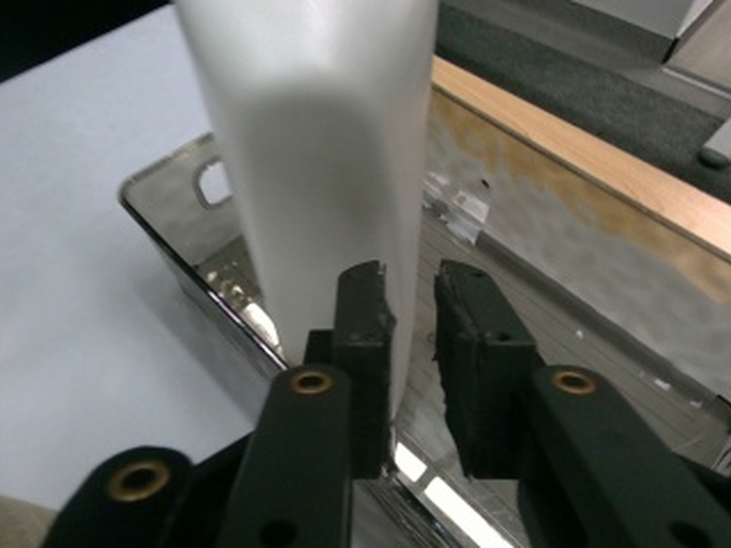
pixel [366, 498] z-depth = 8.5in
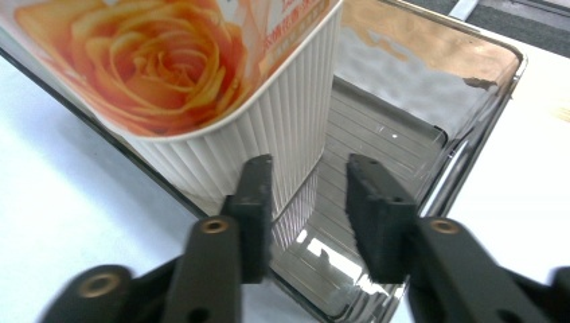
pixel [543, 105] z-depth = 9.3in
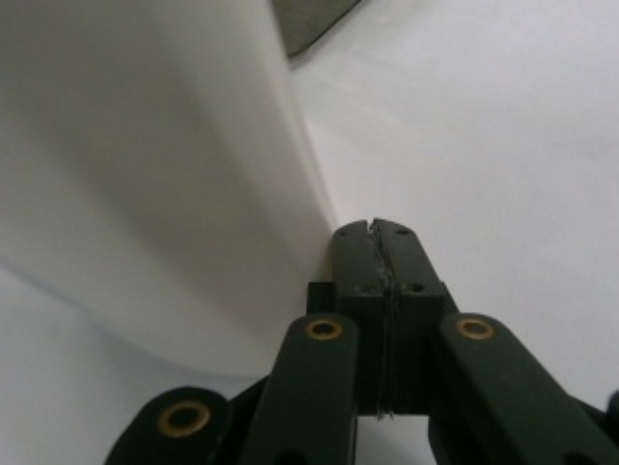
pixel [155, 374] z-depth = 5.4in
